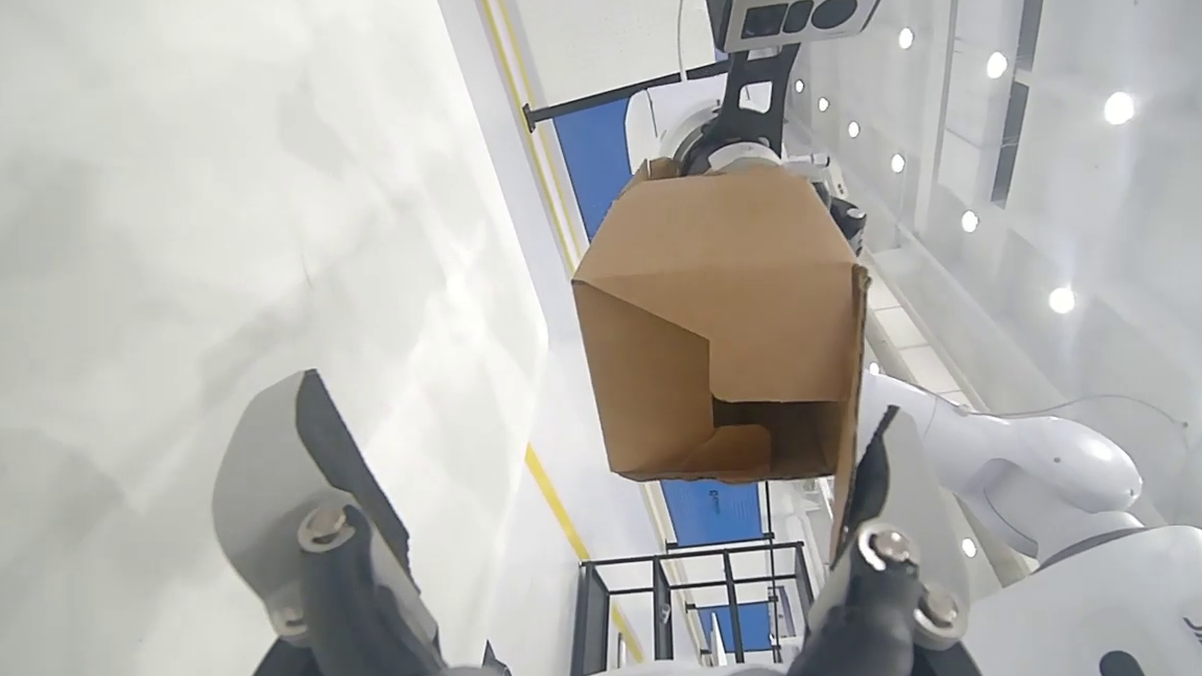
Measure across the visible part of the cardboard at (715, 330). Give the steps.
True span ≈ 7.6 cm
Endpoints: (578, 318), (863, 344)
Span in the image = √((863 − 578)² + (344 − 318)²) = 286 px
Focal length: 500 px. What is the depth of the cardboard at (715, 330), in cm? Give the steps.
Distance = focal length × true span ÷ span in the image = 500 × 7.6 ÷ 286 = 13.3 cm
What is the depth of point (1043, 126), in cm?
367.8
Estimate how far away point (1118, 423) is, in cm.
334.8
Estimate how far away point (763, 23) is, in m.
0.199
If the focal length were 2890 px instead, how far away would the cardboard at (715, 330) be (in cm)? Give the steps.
Distance = focal length × true span ÷ span in the image = 2890 × 7.6 ÷ 286 = 76.8 cm
